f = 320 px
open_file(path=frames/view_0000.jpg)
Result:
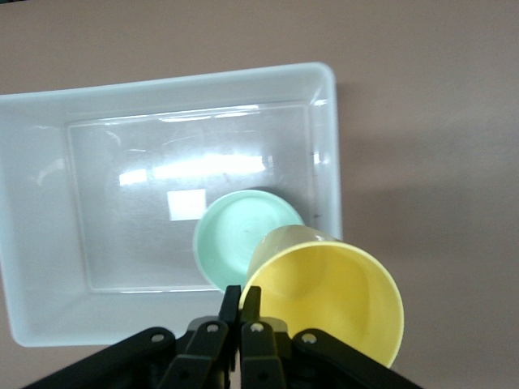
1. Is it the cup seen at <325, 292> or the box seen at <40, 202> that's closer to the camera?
the cup
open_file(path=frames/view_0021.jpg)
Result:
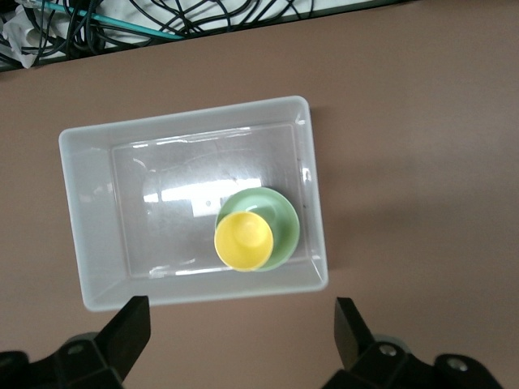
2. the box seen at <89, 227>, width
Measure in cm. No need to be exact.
32 cm
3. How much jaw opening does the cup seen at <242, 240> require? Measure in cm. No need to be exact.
8 cm
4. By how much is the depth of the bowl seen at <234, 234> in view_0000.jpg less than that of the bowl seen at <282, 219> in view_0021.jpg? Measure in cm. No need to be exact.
7 cm
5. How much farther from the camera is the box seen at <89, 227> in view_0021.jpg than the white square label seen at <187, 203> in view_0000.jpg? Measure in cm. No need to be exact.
6 cm
